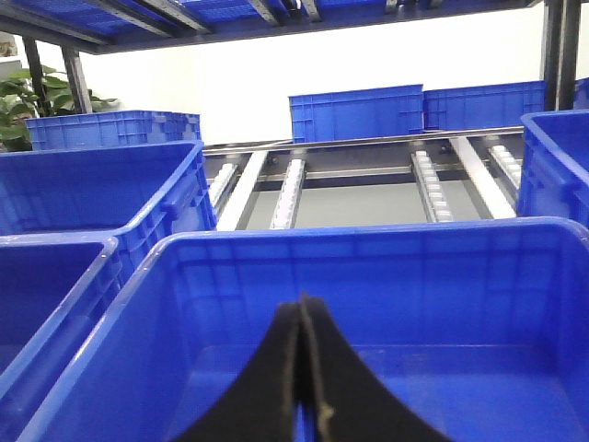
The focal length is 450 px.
What's the range from the camera to the point at (461, 377)? I need it in millimeters. Just the number.
469
Quick one: the point at (510, 146) or the point at (435, 102), which is farther out from the camera?
point at (435, 102)
Figure out whether the point at (462, 377) or the point at (82, 223) is nearer the camera.
point at (462, 377)
Could you estimate how far the point at (184, 131) is from the camera? I need it in millimeters. Just the number.
1729
Give the 3D distance separating the point at (82, 223) and the point at (79, 214). I need it in millimeters. Just the number.
19
distance camera the point at (79, 214)
I need it in millimeters. Just the number.
854
